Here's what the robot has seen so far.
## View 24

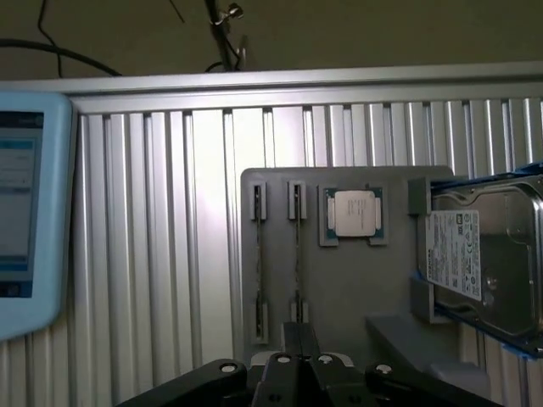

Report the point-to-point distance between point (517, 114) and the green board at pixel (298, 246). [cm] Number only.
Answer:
26.3
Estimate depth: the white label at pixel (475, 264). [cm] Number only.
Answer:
22.8
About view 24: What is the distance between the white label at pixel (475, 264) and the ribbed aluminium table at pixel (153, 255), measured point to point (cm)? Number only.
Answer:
27.5
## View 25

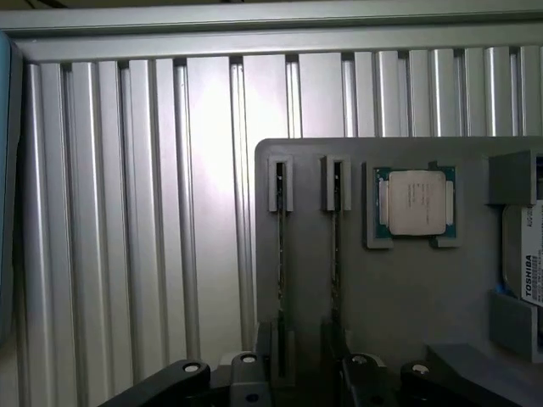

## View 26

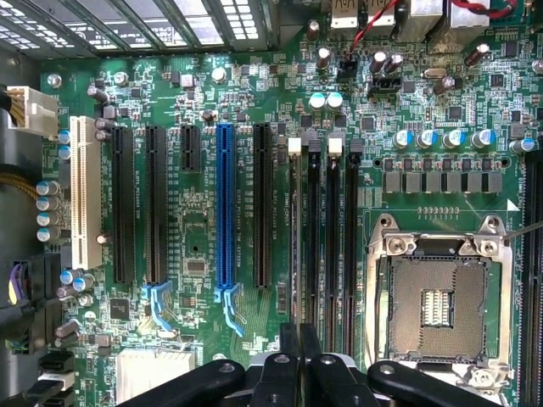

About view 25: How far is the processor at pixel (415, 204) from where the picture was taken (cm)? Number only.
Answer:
21.6
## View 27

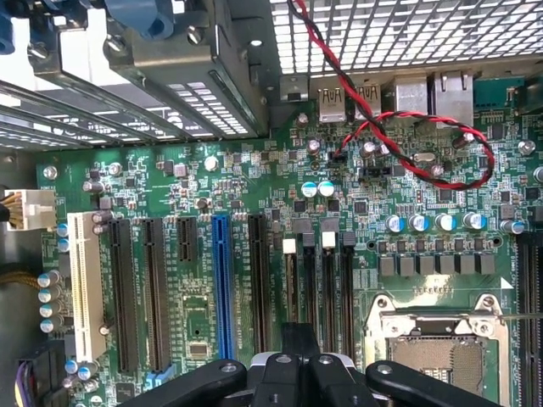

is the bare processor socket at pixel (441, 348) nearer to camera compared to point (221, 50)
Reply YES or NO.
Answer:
NO
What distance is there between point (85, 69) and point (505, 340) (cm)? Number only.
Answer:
22.8
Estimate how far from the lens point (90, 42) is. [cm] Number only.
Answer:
8.5
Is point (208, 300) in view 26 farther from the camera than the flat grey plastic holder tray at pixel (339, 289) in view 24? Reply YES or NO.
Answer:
NO
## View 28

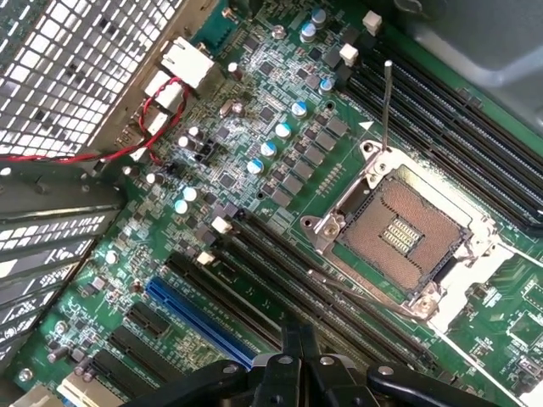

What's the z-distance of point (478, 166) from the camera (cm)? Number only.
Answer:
18.6
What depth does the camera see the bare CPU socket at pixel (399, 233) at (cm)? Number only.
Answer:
19.7
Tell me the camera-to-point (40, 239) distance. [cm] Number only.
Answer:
15.2
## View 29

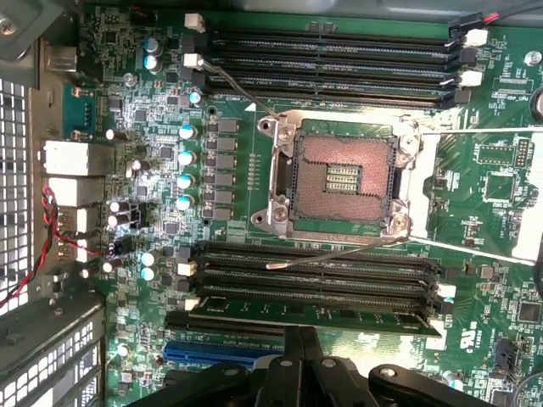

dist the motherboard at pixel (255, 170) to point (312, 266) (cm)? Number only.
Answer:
6.8
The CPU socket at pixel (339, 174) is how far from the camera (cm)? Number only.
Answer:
19.9
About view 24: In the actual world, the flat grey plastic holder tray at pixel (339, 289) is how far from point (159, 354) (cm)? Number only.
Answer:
18.5
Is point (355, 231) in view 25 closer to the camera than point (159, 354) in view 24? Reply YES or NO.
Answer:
YES
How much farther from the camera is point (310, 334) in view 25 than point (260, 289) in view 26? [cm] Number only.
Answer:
3.6
